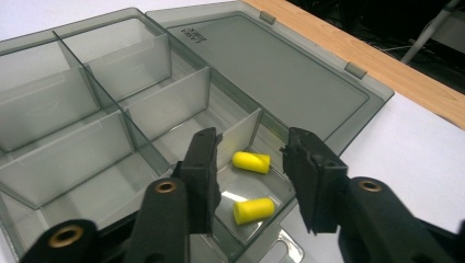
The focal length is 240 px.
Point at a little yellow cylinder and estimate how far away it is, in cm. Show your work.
Pixel: (252, 210)
Endpoints: (233, 213), (273, 207)
Apparent span = √((273 − 233)² + (213 − 207)²) = 40 px
Real span ≈ 2.3 cm
Depth = focal length × real span ÷ apparent span = 240 × 2.3 ÷ 40 = 13.8 cm
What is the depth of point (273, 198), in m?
0.15
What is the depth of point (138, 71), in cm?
18.2
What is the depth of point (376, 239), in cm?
5.1
